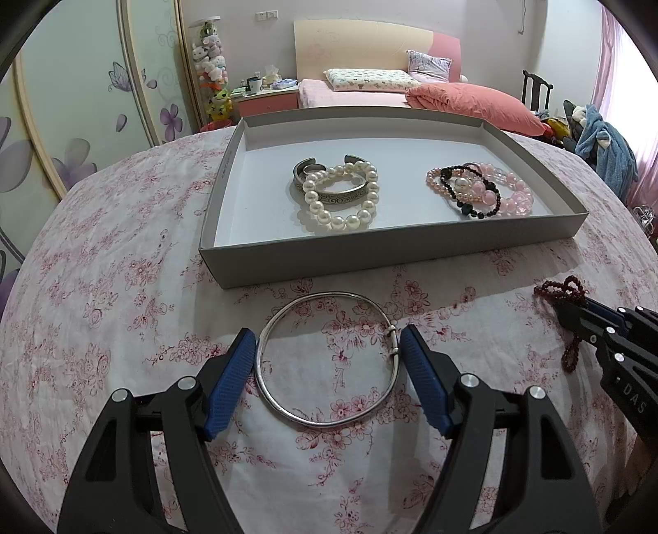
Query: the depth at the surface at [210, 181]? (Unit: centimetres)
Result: 21.5 cm
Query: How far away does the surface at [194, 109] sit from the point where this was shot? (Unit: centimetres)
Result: 160.7 cm
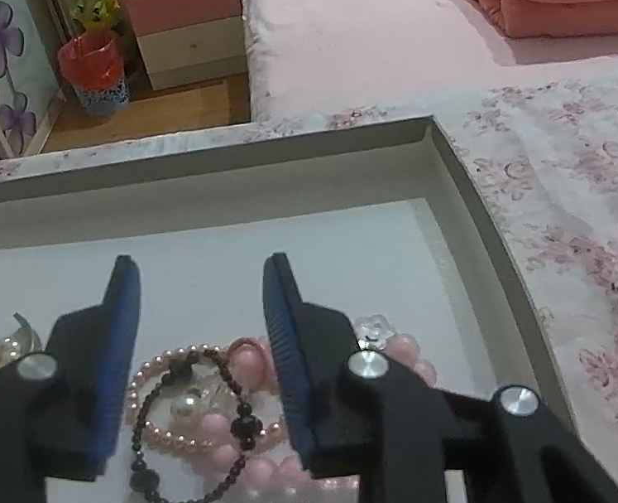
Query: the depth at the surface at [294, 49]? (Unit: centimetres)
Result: 109.5 cm
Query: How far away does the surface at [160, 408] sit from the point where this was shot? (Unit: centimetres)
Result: 19.7 cm
